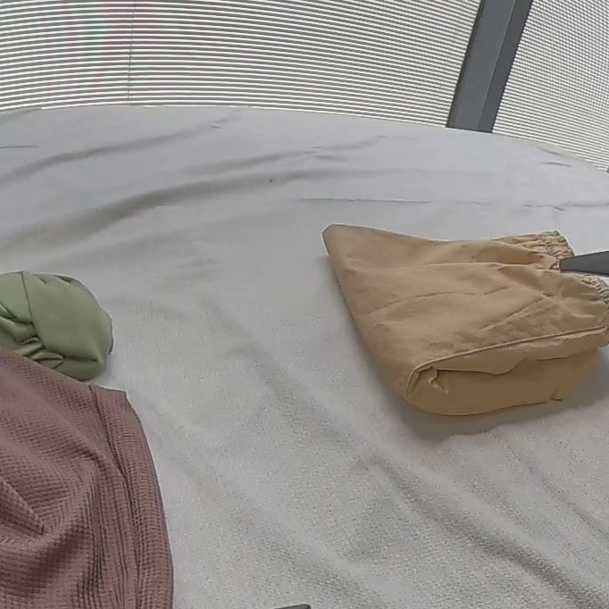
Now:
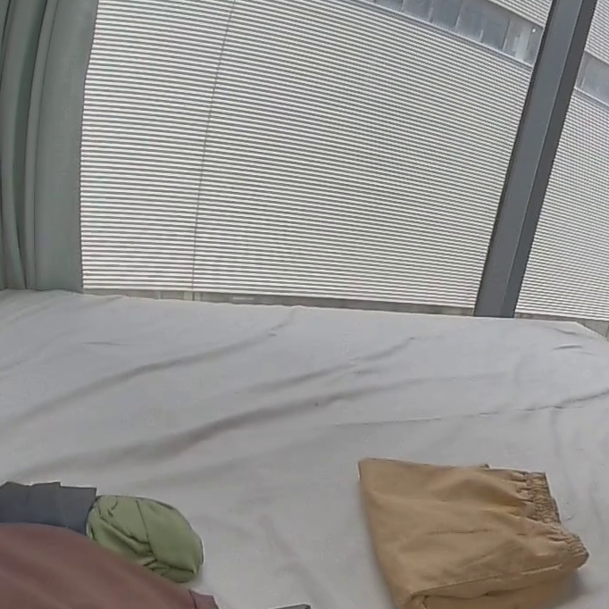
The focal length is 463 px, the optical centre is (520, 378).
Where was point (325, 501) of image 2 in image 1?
[287, 274]
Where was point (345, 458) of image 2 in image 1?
[307, 230]
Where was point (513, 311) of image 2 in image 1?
[490, 133]
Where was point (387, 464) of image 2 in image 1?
[363, 232]
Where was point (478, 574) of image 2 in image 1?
[509, 347]
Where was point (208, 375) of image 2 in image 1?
[135, 161]
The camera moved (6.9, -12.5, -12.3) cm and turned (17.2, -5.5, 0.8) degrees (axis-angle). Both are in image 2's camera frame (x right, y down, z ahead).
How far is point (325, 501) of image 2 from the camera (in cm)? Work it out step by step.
In image 1: (287, 274)
Lens distortion: too large to triangulate
Estimated depth: about 54.9 cm
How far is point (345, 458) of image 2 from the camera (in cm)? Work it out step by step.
In image 1: (307, 230)
Lens distortion: too large to triangulate
Estimated depth: about 64.1 cm
